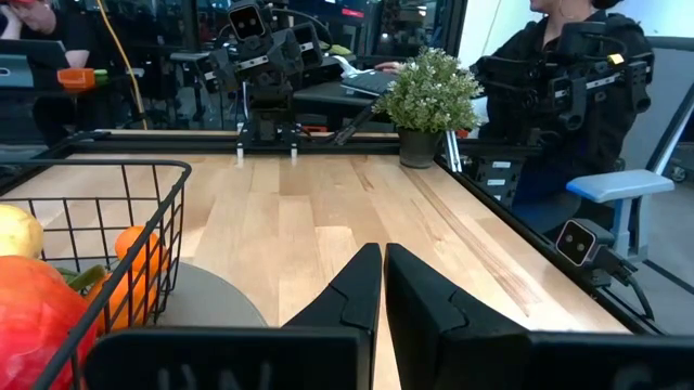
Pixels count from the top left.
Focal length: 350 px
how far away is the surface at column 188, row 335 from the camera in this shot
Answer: 3.5 centimeters
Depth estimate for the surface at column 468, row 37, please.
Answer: 71.6 centimeters
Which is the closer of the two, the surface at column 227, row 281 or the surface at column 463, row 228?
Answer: The surface at column 227, row 281
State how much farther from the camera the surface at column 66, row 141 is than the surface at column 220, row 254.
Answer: 29.1 centimeters
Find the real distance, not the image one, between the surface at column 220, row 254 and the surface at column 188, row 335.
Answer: 41.0 centimeters
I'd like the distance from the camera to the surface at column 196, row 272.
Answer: 38.1 centimeters
